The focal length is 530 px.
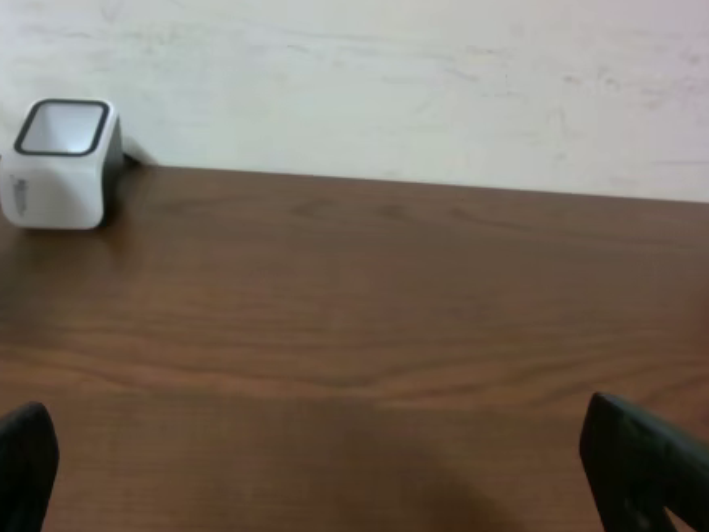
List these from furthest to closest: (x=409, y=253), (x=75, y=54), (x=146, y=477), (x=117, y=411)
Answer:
(x=75, y=54) > (x=409, y=253) > (x=117, y=411) > (x=146, y=477)

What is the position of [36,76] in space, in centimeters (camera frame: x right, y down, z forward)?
(-33.9, -20.2, 52.4)

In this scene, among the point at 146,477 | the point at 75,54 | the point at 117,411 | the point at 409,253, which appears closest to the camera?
the point at 146,477

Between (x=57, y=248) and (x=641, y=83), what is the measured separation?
0.598 metres

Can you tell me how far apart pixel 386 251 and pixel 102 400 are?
0.874 ft

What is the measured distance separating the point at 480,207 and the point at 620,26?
223mm

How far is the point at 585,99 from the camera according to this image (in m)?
0.576

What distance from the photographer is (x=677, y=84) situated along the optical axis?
574mm

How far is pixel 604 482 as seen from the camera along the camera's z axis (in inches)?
3.63

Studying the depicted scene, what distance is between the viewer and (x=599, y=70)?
1.838 feet

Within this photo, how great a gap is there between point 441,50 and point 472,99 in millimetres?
63

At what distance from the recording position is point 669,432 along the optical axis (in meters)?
0.079

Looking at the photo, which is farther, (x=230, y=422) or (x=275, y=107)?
(x=275, y=107)

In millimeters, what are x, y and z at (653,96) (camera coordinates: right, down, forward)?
(315, -180, 578)

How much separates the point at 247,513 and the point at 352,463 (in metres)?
0.061

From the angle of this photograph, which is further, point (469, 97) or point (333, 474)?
point (469, 97)

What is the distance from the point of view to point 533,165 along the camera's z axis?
61.2 centimetres

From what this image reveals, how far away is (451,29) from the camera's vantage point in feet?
1.739

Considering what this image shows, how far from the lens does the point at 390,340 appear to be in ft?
1.221

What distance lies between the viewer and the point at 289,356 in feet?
1.134

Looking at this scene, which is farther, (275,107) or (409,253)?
(275,107)

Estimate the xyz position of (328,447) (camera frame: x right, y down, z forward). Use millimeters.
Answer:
(-15, 99, 289)

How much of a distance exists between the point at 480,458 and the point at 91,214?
363mm
